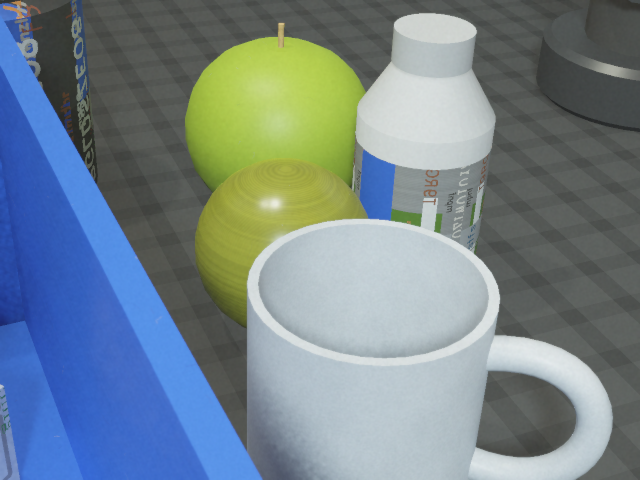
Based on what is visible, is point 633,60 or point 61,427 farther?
point 633,60

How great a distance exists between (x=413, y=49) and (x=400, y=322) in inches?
3.89

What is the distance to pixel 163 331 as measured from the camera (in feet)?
0.628

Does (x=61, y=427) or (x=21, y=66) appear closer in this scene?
(x=21, y=66)

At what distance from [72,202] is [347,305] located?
0.120m

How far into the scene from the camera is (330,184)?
35.8 cm

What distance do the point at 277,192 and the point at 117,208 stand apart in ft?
0.443

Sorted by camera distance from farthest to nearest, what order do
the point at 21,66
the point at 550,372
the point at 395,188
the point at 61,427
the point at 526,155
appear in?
the point at 526,155, the point at 395,188, the point at 61,427, the point at 21,66, the point at 550,372

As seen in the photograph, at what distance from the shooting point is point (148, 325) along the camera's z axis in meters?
0.193

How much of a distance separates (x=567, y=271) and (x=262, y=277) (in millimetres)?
186

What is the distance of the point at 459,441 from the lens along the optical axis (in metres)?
0.282

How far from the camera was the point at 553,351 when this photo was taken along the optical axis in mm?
275

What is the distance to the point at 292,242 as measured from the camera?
0.302 m

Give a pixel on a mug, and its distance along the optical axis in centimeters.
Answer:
(392, 400), 26.0 centimeters

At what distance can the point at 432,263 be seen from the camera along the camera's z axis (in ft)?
1.016

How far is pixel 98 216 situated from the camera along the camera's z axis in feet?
0.740

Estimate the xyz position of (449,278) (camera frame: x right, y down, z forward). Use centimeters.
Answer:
(4.0, 1.2, 30.7)

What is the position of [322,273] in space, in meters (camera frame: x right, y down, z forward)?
(0.001, 0.011, 0.316)
